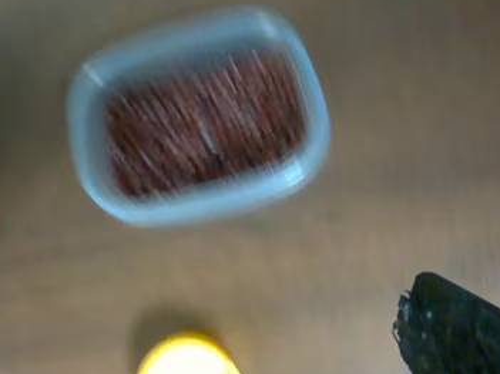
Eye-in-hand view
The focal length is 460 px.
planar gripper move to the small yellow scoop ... left by 0.1 in, then down by 8.0 in
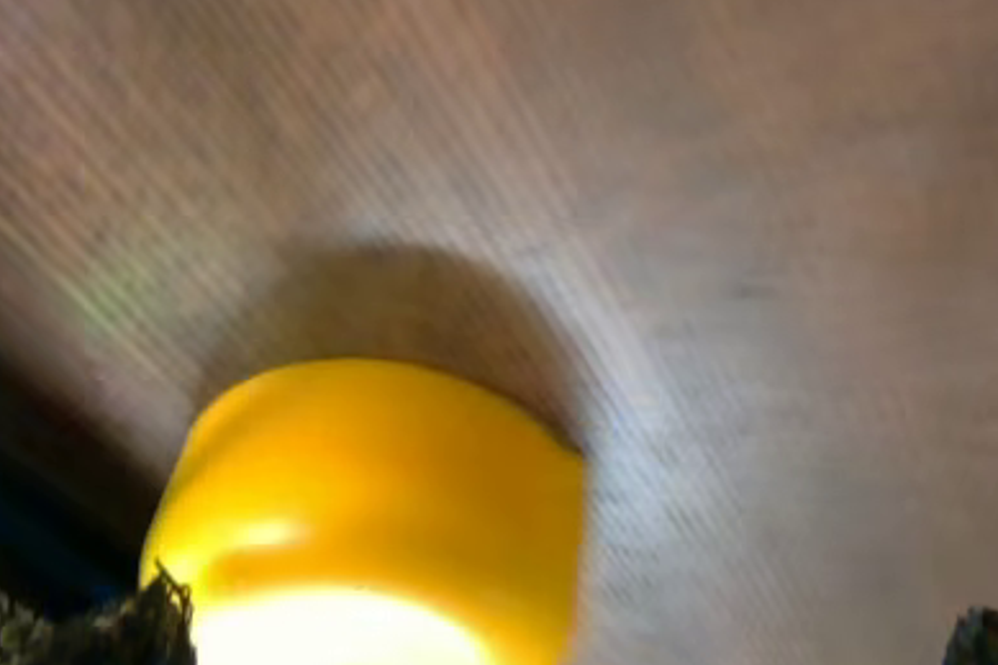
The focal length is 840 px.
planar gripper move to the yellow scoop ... left by 1.0 in, then up by 0.2 in
